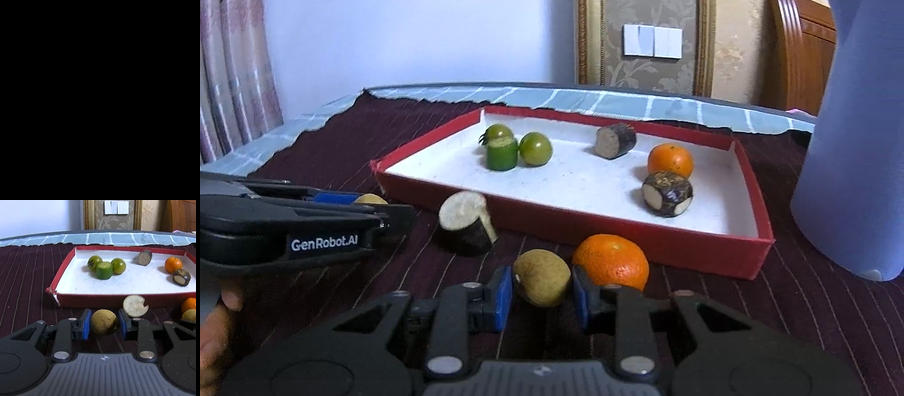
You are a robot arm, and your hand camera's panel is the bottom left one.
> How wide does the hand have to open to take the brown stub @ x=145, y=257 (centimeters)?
3
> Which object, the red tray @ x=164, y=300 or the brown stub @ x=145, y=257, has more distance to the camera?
brown stub
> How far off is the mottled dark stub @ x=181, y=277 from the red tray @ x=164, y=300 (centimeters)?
9
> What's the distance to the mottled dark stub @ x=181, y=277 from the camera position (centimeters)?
27
